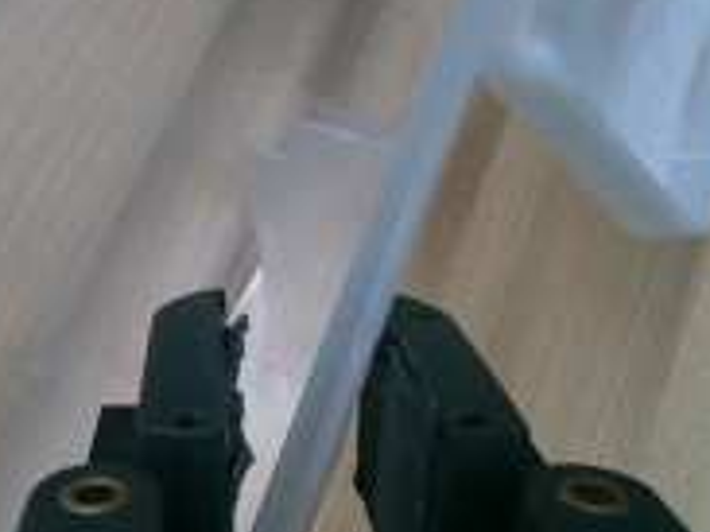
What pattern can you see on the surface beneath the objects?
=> It has a light brown wood-grain pattern.
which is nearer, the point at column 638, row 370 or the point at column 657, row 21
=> That's the point at column 657, row 21.
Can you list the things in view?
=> I can see two black gripper fingers, a translucent plastic container or lid with a long edge, a thin clear or whitish flat piece, and a wood-grain surface.
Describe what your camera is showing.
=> My two black gripper fingers are on either side of the long edge of a translucent, whitish plastic object, with a pale wood-grain surface behind it.
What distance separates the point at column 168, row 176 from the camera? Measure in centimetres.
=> I'd estimate 20.0 centimeters.
